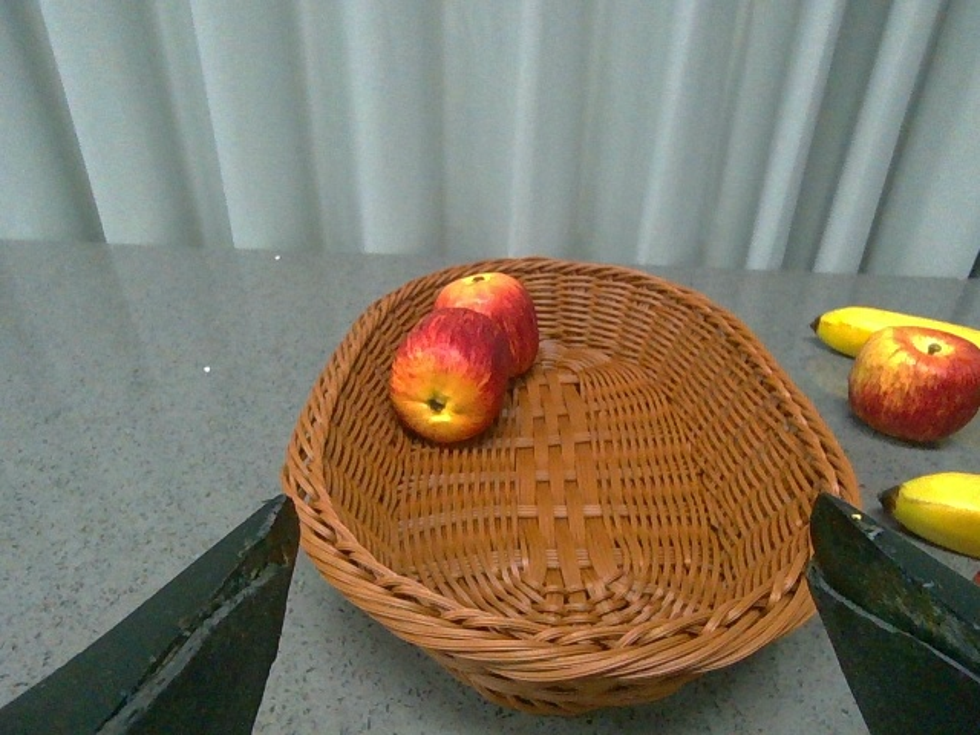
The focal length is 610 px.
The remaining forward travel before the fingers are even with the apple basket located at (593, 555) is 122 millimetres.
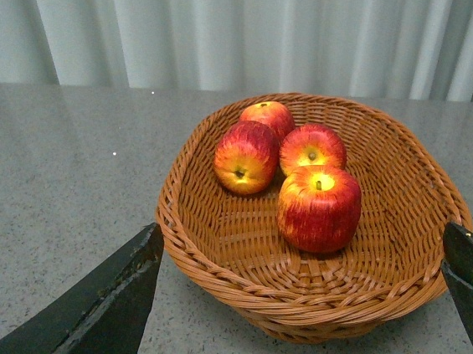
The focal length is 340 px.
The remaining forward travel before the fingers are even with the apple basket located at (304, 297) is 41 millimetres.
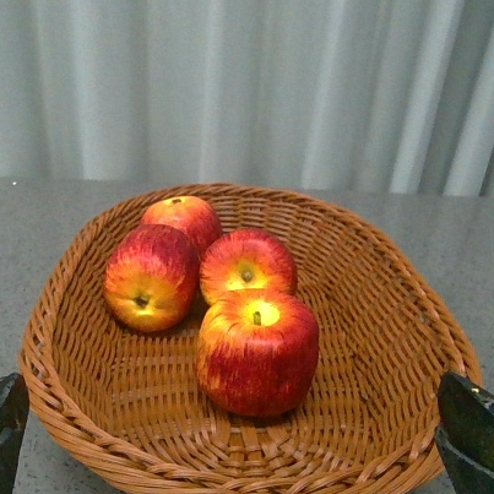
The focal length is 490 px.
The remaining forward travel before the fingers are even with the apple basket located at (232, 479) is 42 millimetres.
